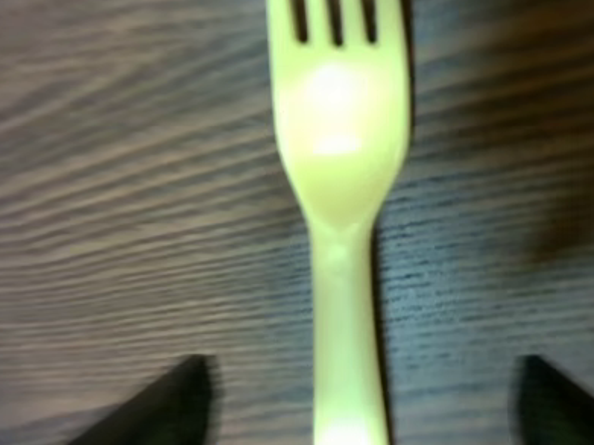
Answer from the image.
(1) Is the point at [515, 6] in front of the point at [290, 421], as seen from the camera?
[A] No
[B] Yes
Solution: [B]
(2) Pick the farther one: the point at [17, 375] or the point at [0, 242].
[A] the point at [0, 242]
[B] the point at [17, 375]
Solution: [B]
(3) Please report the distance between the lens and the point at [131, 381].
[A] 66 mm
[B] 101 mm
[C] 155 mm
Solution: [C]
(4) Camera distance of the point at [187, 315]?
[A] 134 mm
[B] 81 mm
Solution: [A]
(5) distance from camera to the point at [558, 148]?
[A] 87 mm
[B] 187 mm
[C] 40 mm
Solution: [A]
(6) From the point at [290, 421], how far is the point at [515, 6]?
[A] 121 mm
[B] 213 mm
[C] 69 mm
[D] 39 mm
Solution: [A]
